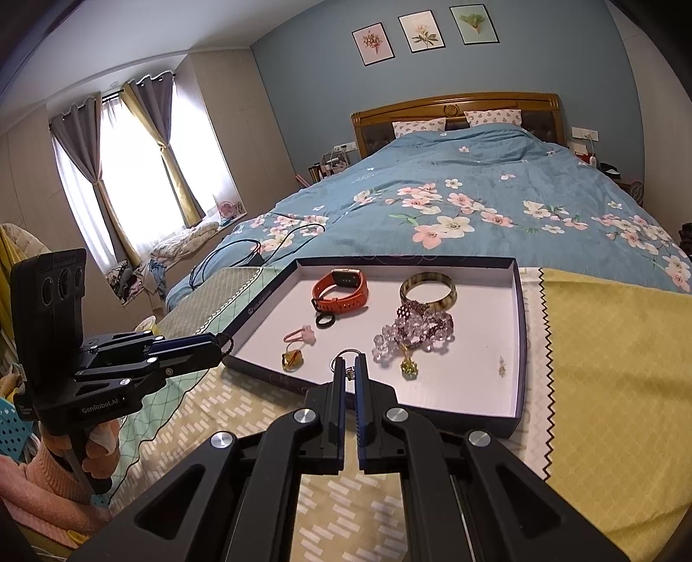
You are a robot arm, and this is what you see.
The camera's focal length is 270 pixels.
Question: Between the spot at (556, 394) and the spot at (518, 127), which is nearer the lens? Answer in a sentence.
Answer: The spot at (556, 394) is nearer.

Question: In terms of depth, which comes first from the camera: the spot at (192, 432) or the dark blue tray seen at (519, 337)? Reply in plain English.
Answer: The dark blue tray seen at (519, 337), by the look of it.

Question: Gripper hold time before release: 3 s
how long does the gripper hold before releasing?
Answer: 3 s

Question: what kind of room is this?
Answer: It's a bedroom, with a big wooden-headboard bed against a blue-grey wall.

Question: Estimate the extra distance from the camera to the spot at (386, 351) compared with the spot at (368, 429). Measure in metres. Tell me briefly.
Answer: Close to 0.165 m.

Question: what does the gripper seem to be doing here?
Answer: Picking up or sorting small accessories

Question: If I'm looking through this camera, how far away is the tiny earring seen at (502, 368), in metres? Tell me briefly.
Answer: Looks like 0.185 m.

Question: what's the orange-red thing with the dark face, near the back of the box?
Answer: It's a fitness band or smartwatch with an orange-red strap.

